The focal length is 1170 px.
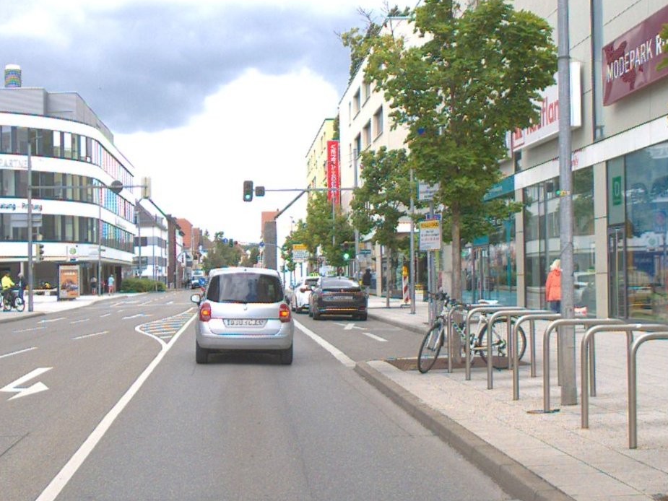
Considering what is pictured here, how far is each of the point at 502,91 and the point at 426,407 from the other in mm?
6271

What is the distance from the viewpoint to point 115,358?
812 inches

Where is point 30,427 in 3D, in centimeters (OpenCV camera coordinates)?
(-296, 165, 1122)

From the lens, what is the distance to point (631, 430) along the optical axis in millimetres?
10242

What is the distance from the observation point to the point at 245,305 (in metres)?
18.7

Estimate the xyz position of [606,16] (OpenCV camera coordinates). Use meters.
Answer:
(6.19, -5.06, 27.07)

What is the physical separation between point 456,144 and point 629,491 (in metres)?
10.6

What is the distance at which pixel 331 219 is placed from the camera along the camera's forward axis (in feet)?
221

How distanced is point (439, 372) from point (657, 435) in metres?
6.69

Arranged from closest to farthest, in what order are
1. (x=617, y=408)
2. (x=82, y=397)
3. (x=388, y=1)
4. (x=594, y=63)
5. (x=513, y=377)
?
(x=617, y=408) < (x=82, y=397) < (x=513, y=377) < (x=388, y=1) < (x=594, y=63)

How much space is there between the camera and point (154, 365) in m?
18.8

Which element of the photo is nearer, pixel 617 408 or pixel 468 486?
pixel 468 486

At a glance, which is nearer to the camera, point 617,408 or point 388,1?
point 617,408

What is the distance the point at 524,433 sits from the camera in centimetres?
1033

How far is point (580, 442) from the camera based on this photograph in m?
9.67

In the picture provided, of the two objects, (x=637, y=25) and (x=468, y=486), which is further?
(x=637, y=25)

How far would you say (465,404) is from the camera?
12.6 meters

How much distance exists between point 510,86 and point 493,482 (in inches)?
387

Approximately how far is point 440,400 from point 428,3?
690 cm

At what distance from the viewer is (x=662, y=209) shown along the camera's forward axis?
3282 centimetres

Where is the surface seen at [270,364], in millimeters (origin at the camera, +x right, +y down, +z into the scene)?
(-1068, 1821, 19416)

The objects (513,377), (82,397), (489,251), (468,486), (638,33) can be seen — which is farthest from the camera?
(489,251)

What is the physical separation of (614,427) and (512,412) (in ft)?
4.77
